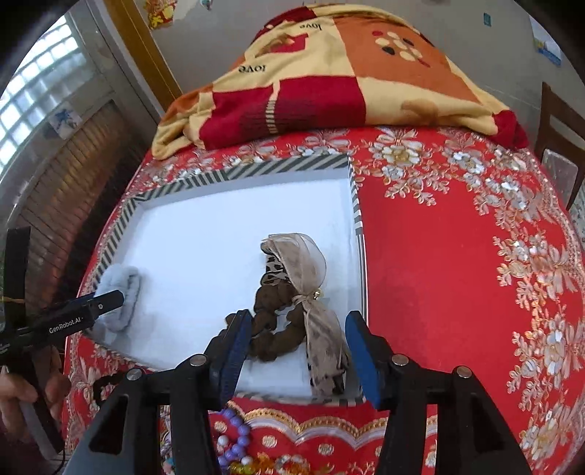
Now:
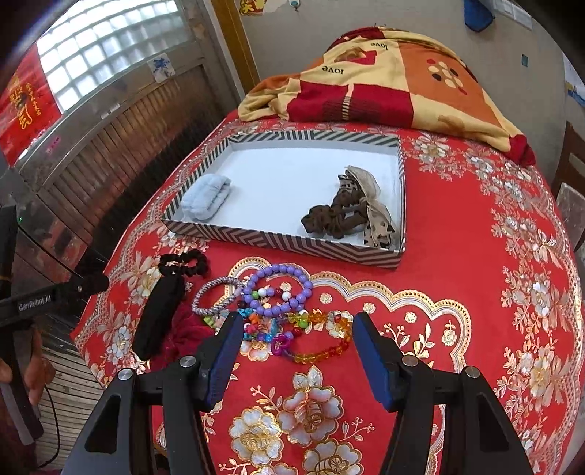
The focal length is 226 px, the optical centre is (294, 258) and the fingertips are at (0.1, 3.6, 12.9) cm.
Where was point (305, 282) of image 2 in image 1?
[239, 428]
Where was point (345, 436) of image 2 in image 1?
out of view
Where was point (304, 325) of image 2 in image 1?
[250, 473]
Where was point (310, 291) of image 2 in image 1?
[248, 437]
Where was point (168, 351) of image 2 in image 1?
out of view
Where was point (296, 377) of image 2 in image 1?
out of view
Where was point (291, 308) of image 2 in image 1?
[230, 459]
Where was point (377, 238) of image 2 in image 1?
[324, 379]
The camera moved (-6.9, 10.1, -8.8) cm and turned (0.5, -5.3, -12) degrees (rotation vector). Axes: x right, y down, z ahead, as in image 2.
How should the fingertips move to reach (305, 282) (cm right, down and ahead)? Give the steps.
Same point in image 1: (239, 428)
Lens distortion: too large to triangulate
Estimated depth ≈ 22.9 cm
Right of the camera = (x - centre x) × depth / focal length = (305 - 294) × 22.9 / 226 = 1.1 cm
Down from the camera = (y - centre y) × depth / focal length = (282 - 258) × 22.9 / 226 = 2.4 cm
From the fingertips = (right, down, depth) - fingertips = (1.1, 2.4, 22.9) - (0.1, 3.6, 12.9) = (1.0, -1.2, 10.0) cm
Would the fingertips close on that exact spot? no
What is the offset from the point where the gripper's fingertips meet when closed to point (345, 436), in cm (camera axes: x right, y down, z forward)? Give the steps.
Same point in image 1: out of view, so can't triangulate
Estimated depth ≈ 15.0 cm
Right of the camera ≈ 4.5 cm
Down from the camera ≈ 15.8 cm
From the fingertips = (right, down, depth) - fingertips = (4.5, 15.8, 15.0) - (0.1, 3.6, 12.9) = (4.4, 12.2, 2.1) cm
Would the fingertips close on that exact spot? no
